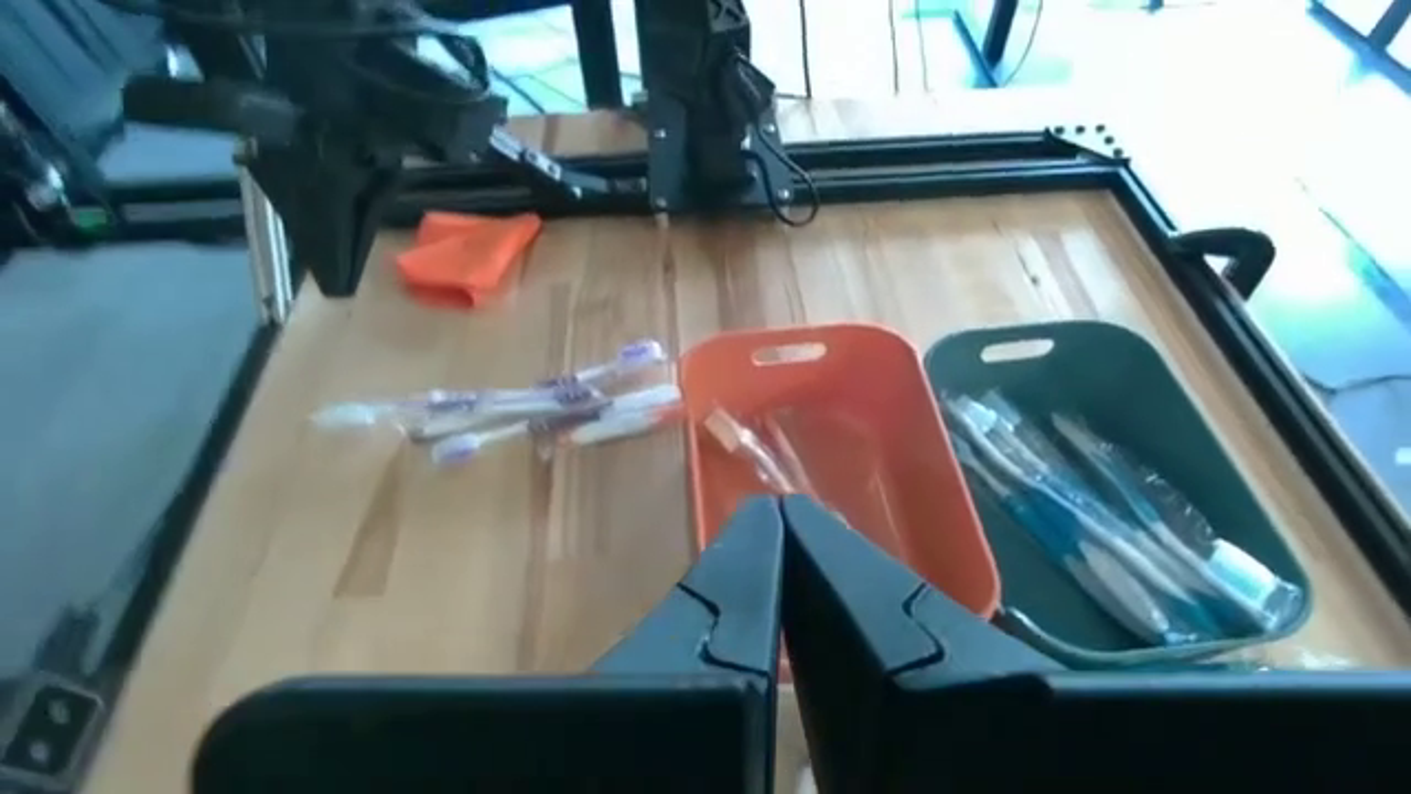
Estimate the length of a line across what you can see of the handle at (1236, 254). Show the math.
Physical span ≈ 6.6 cm
Edge pixels: (1200, 229), (1264, 273)
Apparent span = sqrt((1264 - 1200)^2 + (273 - 229)^2) = 78 px
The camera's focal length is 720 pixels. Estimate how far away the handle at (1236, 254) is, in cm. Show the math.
Distance from the camera = focal length * physical span / apparent span = 720 * 6.6 / 78 = 60.9 cm
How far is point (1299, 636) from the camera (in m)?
0.399
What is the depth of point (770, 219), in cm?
64.3
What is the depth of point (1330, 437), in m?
0.461
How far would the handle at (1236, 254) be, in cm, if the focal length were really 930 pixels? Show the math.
Distance from the camera = focal length * physical span / apparent span = 930 * 6.6 / 78 = 78.7 cm
